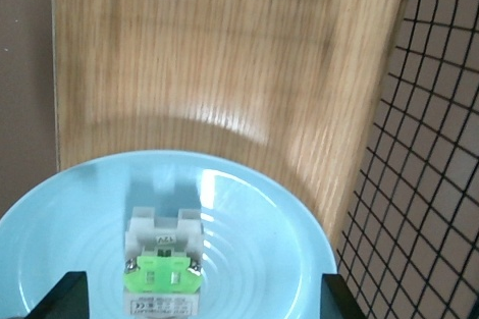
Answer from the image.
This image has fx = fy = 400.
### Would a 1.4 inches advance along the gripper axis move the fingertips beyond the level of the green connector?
Yes.

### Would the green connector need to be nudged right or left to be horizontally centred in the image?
Right.

